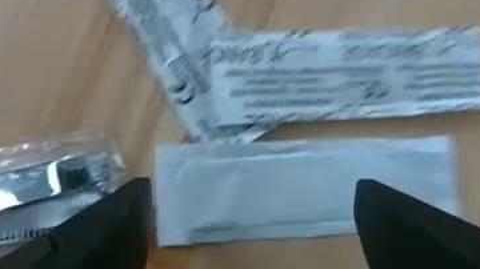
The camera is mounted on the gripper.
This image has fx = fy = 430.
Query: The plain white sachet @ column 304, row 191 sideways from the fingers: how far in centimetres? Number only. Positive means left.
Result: -1.7
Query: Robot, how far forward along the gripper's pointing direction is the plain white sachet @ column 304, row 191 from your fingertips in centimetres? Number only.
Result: 1.7
